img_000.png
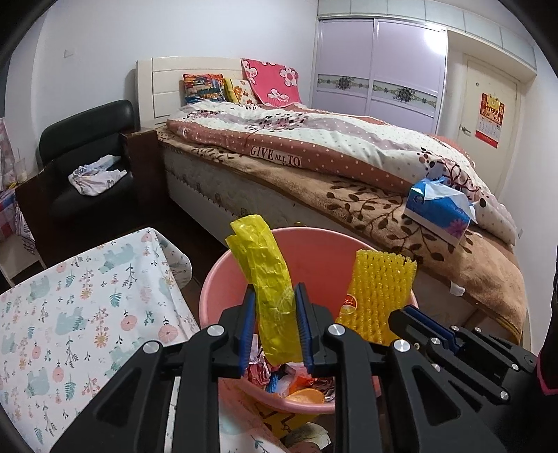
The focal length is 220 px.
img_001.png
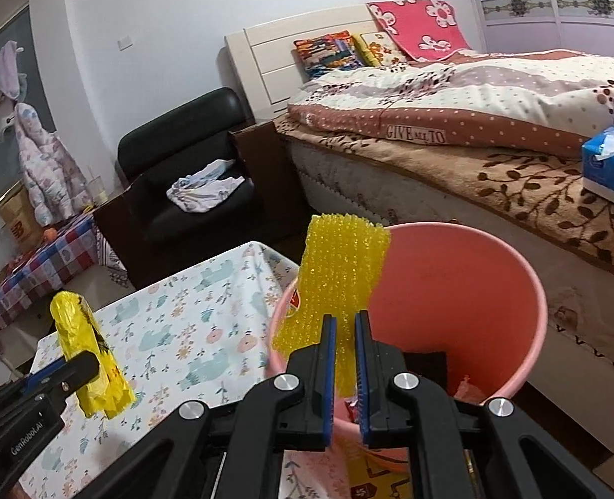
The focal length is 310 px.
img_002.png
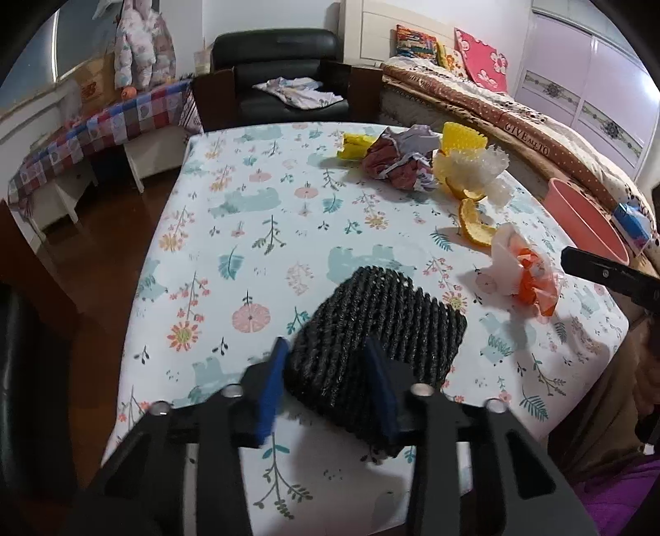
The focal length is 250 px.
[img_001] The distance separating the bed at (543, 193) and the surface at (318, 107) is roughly 884 millimetres.
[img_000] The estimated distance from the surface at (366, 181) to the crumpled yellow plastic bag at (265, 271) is 434 millimetres.
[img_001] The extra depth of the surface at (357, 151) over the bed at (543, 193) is 413 millimetres.
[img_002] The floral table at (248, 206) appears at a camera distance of 214 millimetres.
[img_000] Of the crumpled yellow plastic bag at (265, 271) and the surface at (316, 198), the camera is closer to the crumpled yellow plastic bag at (265, 271).
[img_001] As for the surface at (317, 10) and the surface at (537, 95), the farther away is the surface at (317, 10).
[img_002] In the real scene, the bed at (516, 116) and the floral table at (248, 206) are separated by 949 millimetres, point to point.
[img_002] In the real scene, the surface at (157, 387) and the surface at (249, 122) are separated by 1160 millimetres, point to point.
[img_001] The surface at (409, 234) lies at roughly 306 millimetres from the camera.
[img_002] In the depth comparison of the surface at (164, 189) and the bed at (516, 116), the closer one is the bed at (516, 116).
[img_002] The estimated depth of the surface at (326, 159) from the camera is 281 millimetres.
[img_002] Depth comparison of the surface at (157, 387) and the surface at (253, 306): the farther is the surface at (253, 306).
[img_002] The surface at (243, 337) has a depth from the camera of 138 millimetres.
